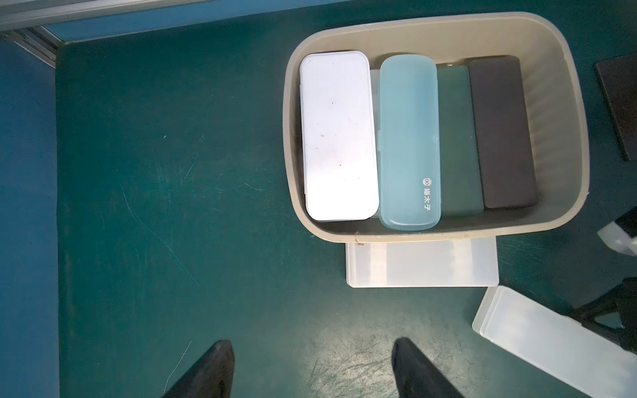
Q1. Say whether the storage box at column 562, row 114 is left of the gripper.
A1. no

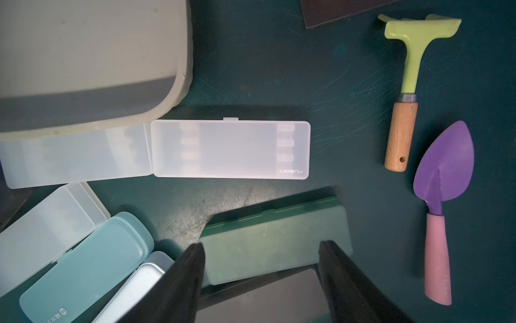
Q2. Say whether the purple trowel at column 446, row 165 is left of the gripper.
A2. no

